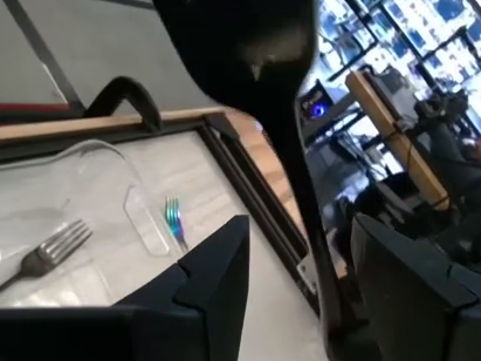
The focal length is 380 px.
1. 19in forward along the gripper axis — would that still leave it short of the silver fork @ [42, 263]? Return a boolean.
false
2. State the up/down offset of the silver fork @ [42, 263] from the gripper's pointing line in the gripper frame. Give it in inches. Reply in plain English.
The vertical component of the silver fork @ [42, 263]'s offset from the gripper axis, in the wrist image, is 6.3in down.
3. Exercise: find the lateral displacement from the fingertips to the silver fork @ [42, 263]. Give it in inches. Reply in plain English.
The left-right offset of the silver fork @ [42, 263] with respect to the end effector is 9.1in left.
